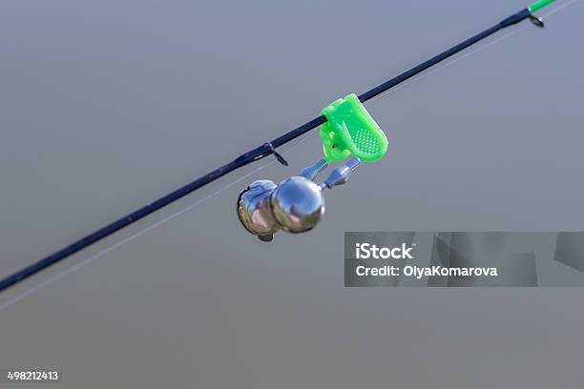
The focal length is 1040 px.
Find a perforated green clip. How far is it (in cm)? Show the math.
Pixel: (351, 132)
Opposite edges: (326, 107), (377, 159)
Apparent span = √((377 - 326)² + (159 - 107)²) = 73 px
Real span ≈ 2.4 cm
Distance from the camera = focal length · real span / apparent span = 1040 · 2.4 / 73 = 34.2 cm
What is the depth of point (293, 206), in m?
0.323
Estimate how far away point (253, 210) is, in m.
0.349
